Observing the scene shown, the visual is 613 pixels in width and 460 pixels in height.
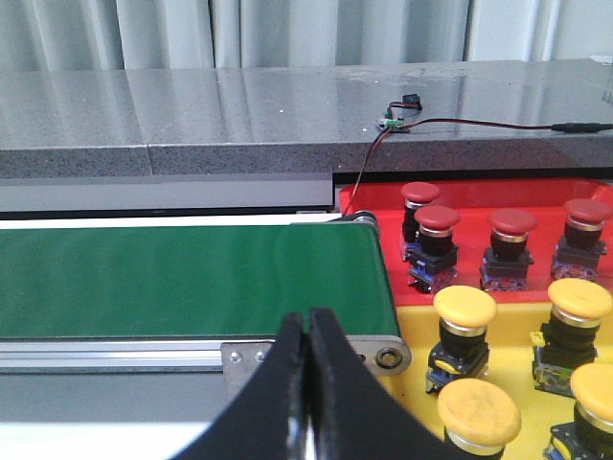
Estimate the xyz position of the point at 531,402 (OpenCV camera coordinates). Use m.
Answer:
(0.155, 0.125, 0.324)

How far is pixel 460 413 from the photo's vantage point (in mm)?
224

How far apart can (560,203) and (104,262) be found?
1.719 feet

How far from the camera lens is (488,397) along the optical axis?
0.23 metres

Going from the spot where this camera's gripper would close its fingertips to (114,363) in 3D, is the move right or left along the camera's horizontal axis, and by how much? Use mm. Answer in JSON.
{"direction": "left", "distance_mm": 120}

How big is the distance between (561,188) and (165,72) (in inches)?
34.20

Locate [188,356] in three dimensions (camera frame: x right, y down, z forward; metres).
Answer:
(-0.071, 0.084, 0.291)

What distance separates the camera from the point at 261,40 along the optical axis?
1232 mm

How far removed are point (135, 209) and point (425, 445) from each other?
1.994 feet

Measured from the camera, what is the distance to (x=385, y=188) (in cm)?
58.8

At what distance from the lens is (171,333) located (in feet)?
0.96

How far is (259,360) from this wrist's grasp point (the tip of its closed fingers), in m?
0.18

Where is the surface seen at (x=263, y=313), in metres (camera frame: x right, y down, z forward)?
(-0.026, 0.062, 0.309)

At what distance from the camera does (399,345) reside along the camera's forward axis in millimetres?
283

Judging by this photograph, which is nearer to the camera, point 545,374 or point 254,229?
point 545,374

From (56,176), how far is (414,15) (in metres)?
0.99

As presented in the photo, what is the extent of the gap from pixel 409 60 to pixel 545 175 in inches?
30.97

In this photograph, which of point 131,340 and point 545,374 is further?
point 545,374

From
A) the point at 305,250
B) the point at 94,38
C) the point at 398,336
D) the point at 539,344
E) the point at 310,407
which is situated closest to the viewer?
the point at 310,407

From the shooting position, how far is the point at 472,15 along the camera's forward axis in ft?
3.77

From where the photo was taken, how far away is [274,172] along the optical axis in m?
0.58

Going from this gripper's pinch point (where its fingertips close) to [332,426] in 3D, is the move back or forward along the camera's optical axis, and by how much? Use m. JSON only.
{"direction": "back", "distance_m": 0.049}

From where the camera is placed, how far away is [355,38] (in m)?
1.27

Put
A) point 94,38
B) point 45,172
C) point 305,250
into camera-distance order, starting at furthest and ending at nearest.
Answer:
point 94,38 > point 45,172 > point 305,250

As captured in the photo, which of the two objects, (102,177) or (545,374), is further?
(102,177)

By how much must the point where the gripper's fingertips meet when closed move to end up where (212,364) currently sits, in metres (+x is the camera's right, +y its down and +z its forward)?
(-0.060, 0.059, 0.178)

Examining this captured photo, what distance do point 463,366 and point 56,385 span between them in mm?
281
